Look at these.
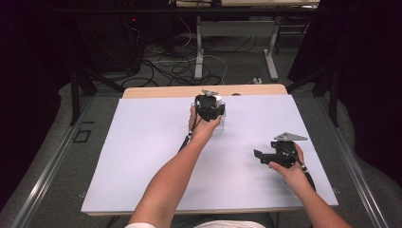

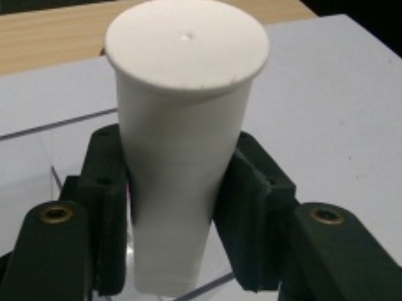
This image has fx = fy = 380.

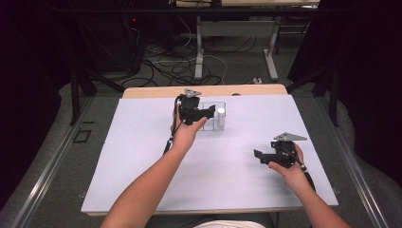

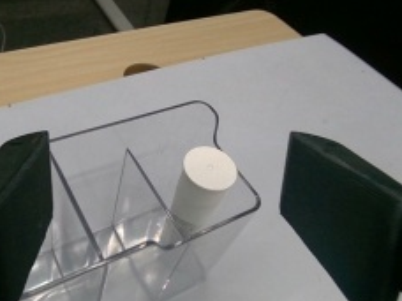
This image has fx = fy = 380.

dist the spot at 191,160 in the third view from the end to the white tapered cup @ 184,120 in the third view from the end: 0.5 inches.
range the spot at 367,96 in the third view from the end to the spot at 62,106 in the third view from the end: 10.0 inches.
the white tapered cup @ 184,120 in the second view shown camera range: 2.9 inches.
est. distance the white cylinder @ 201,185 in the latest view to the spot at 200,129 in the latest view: 1.8 inches.
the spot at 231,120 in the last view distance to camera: 13.9 inches.
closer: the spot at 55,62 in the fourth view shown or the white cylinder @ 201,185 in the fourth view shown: The white cylinder @ 201,185 in the fourth view shown.
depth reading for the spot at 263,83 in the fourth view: 15.8 inches.
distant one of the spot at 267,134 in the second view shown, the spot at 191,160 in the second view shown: The spot at 267,134 in the second view shown.
